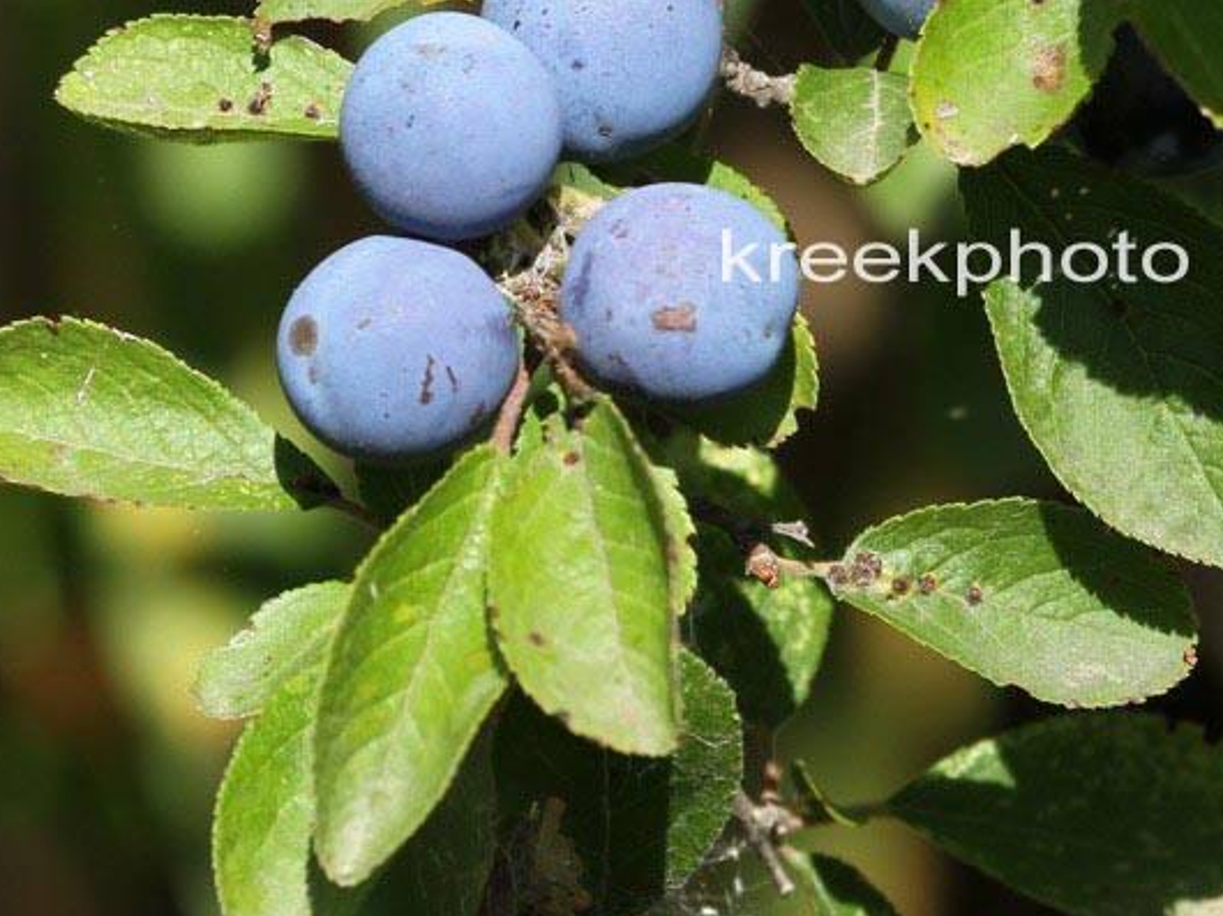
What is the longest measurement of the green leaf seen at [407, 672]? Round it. roughly 1 inch
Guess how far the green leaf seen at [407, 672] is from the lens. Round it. roughly 8 inches
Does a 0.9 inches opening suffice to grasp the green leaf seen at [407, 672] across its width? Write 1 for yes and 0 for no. 1
